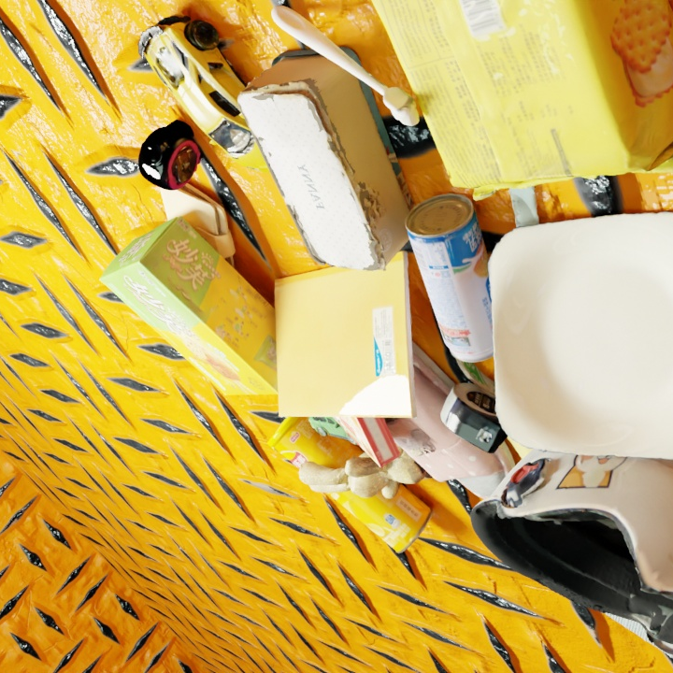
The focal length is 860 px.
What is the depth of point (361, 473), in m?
0.942
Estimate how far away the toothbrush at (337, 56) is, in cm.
57.2
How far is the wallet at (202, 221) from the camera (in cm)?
90.4
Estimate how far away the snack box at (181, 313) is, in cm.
94.6
